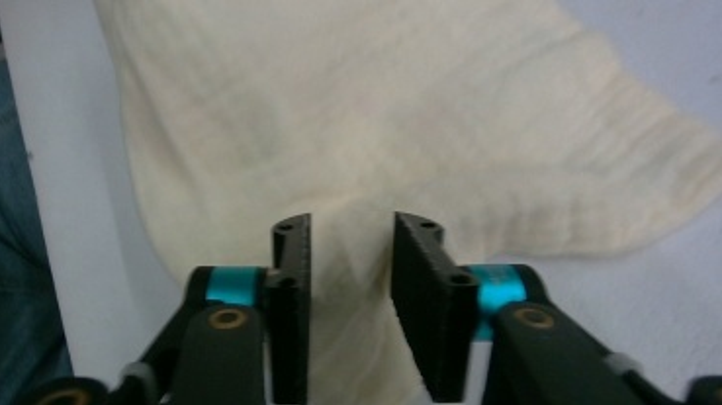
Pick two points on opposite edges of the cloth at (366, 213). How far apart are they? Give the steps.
Real size ≈ 17.0 cm
Opposite edges: (141, 213), (695, 213)
Size in the image = 695 − 141 = 554 px
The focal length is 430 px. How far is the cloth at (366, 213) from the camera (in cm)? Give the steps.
Depth = focal length × real size ÷ size in the image = 430 × 17.0 ÷ 554 = 13.2 cm
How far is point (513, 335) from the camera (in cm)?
6.2
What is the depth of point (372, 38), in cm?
15.5
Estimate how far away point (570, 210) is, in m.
0.127
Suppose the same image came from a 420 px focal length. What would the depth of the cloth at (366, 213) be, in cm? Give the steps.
Depth = focal length × real size ÷ size in the image = 420 × 17.0 ÷ 554 = 12.9 cm
